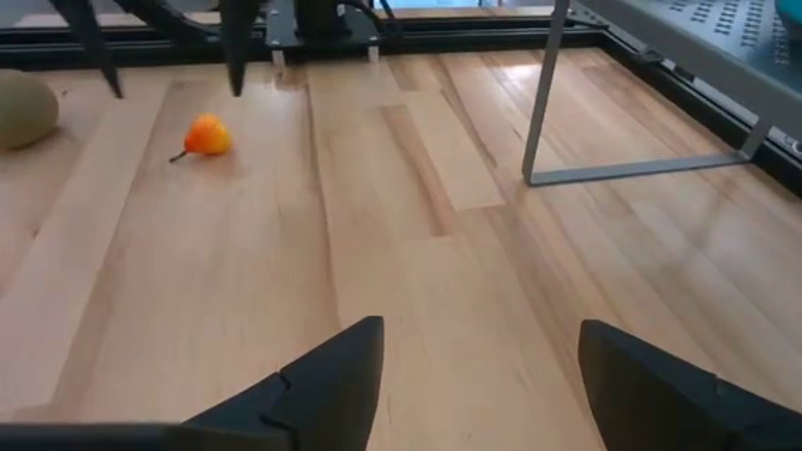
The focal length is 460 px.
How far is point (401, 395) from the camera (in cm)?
23.1
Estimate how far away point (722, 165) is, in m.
0.41
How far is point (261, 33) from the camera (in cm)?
52.1
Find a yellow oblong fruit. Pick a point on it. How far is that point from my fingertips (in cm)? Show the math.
Where the fingertips would meet: at (491, 335), depth ~ 10.9 cm
Yellow oblong fruit: at (30, 104), depth ~ 36.2 cm
Forward = object depth - fingertip depth = 36.2 - 10.9 = 25.3 cm
Right of the fingertips ~ -34.3 cm
Down from the fingertips ~ -14.0 cm
Total distance = sqrt(forward**2 + right**2 + down**2) = sqrt(25.3**2 + (-34.3)**2 + (-14.0)**2) = 44.9 cm
